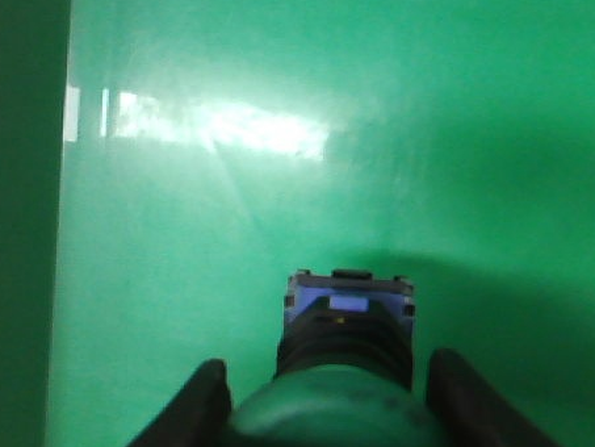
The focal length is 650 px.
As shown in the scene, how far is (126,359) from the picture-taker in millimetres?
215

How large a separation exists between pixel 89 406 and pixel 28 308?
39 mm

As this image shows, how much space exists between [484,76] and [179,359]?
0.131 m

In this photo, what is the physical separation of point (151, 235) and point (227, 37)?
0.067m

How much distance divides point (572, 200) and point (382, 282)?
0.076 meters

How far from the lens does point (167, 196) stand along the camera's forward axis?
0.686 ft

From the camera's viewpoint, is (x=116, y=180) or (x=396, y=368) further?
(x=116, y=180)

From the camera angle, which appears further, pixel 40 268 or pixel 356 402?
pixel 40 268

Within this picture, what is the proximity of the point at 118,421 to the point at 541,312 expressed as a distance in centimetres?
14.1

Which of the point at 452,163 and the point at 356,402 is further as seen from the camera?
the point at 452,163

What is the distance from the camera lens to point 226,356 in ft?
0.690

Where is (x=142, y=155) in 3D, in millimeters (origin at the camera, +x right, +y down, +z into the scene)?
(-49, -22, 209)

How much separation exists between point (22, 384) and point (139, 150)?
3.26 inches

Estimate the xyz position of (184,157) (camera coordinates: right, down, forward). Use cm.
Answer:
(-3.6, -2.1, 20.7)

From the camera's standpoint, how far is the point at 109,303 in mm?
214

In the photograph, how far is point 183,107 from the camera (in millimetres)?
206

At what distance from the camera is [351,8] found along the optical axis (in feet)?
0.652

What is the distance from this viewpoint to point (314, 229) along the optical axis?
8.03 inches

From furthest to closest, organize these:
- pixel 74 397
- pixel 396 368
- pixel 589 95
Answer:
pixel 74 397, pixel 589 95, pixel 396 368

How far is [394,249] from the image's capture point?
201mm

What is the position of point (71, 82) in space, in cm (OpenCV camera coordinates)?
(-7.1, -4.5, 20.9)

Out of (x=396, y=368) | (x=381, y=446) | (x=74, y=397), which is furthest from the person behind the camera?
(x=74, y=397)

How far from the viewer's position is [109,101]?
20.8 cm
